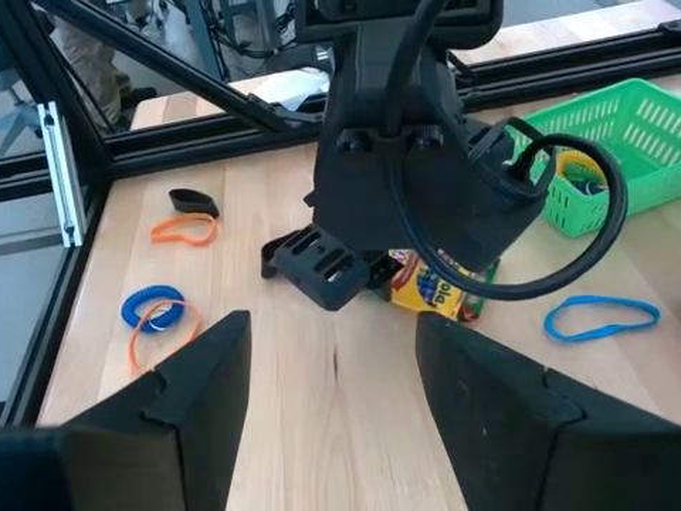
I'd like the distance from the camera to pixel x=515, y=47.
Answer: 62.3 cm.
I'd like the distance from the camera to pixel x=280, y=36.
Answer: 229.1 cm.
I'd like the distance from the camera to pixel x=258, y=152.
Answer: 53.4 cm.
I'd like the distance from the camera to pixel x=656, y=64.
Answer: 53.3 cm.
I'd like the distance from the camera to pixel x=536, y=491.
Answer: 6.7 cm.
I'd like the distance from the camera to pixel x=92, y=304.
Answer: 40.1 cm.
